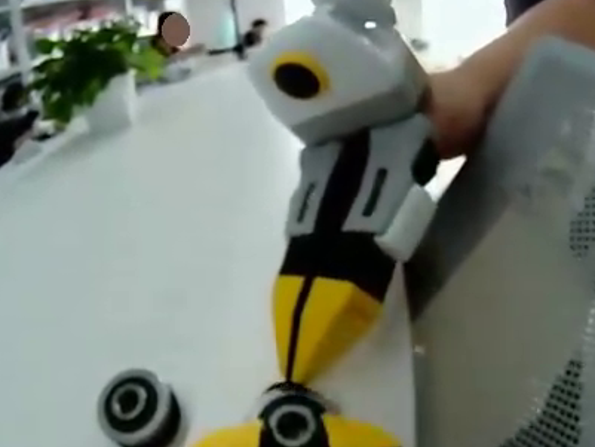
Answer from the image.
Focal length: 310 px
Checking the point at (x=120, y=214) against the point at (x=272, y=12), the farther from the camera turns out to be the point at (x=272, y=12).
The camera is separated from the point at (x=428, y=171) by 5.3 inches.
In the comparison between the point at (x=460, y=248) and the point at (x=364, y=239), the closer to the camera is the point at (x=364, y=239).
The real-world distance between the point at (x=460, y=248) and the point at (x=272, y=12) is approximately 192.8 inches.
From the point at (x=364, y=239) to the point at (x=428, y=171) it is 1.7 inches.
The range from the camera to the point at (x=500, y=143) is 6.3 inches.
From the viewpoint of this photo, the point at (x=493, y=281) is 6.4 inches away.
